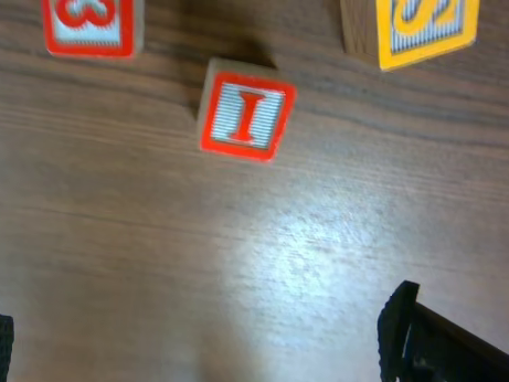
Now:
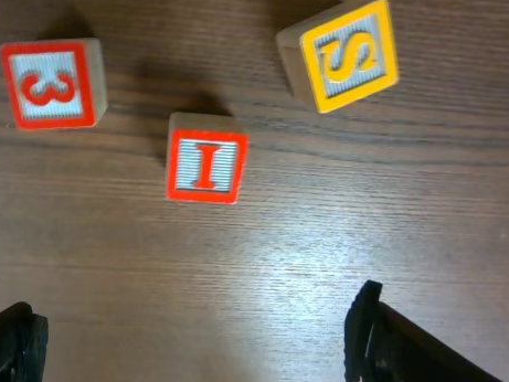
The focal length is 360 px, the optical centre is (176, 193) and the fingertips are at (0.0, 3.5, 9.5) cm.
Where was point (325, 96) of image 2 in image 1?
[389, 51]
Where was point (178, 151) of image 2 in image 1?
[219, 96]
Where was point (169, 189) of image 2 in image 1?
[203, 138]
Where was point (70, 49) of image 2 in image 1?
out of view
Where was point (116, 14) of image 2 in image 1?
out of view
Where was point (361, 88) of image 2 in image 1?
[430, 46]
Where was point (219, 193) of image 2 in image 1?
[255, 148]
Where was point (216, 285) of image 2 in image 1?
[233, 250]
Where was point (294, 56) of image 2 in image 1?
[360, 1]
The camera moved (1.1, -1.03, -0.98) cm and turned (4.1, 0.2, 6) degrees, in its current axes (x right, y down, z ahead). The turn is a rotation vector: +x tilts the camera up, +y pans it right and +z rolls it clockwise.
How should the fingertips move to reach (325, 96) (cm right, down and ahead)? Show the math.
Match in image 1: (389, 51)
Lens distortion: small
Without the rotation = (389, 51) rotated by (-4.1, -0.2, -6) degrees = (367, 60)
Disparity in x = 367 - 325 = 42 px
Pixels from centre = 367 - 176 = 191 px
Depth = (focal length * move right - pixels from centre * move ahead) / disparity = (360 * 1.1 - 191 * (-0.98)) / 42 = (396 - (-187.18)) / 42 = 583.18 / 42 = 13.9 cm
Right of the camera = (x - centre x) * depth / focal length = (325 - 176) * 13.9 / 360 = 5.8 cm
Down from the camera = (y - centre y) * depth / focal length = (96 - 193) * 13.9 / 360 = -3.7 cm
From the fingertips = (right, down, depth) - fingertips = (5.8, -3.7, 13.9) - (0.0, 3.5, 9.5) = (5.8, -7.2, 4.4) cm
Between the fingers? no
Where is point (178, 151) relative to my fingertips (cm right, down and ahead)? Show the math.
Match in image 1: (219, 96)
Lens distortion: small
Without the rotation = (219, 96) rotated by (-4.1, -0.2, -6) degrees = (208, 119)
Disparity in y = 119 - 151 = -32 px
Pixels from centre = 119 - 193 = -74 px
Depth = (focal length * move down - pixels from centre * move ahead) / disparity = (360 * (-1.03) - (-74) * (-0.98)) / (-32) = (-370.8 - 72.52) / (-32) = -443.32 / (-32) = 13.9 cm
Right of the camera = (x - centre x) * depth / focal length = (178 - 176) * 13.9 / 360 = 0.1 cm
Down from the camera = (y - centre y) * depth / focal length = (151 - 193) * 13.9 / 360 = -1.6 cm
From the fingertips = (right, down, depth) - fingertips = (0.1, -1.6, 13.9) - (0.0, 3.5, 9.5) = (0.1, -5.1, 4.4) cm
Between the fingers? no
